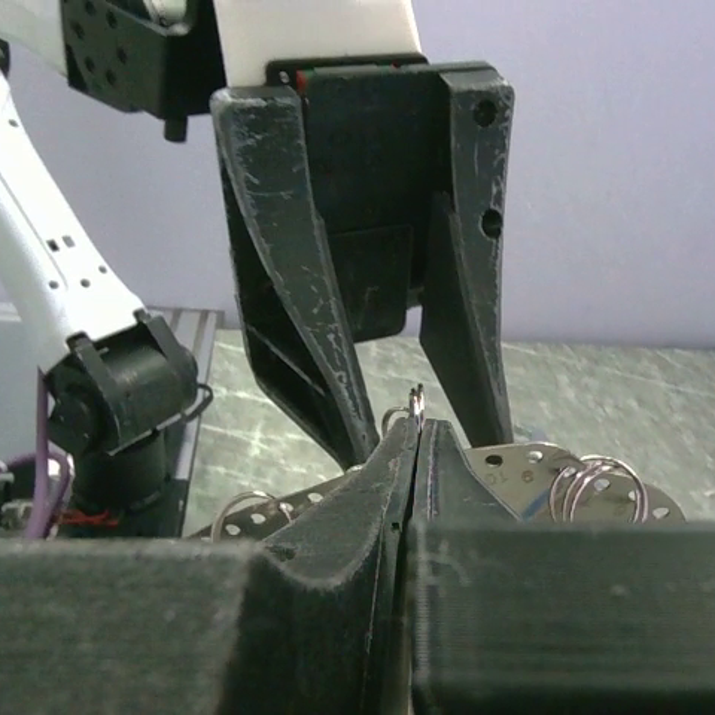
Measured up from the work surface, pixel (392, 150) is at 0.35 metres.
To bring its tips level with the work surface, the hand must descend 0.31 metres.
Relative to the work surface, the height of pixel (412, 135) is 0.35 metres.
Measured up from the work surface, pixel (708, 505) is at 0.00 metres.
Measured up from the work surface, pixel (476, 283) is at 0.32 metres.
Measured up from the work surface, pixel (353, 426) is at 0.28 metres.
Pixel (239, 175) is 0.34 metres above the work surface.
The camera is 0.40 metres above the work surface.
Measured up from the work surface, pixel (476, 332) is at 0.30 metres.
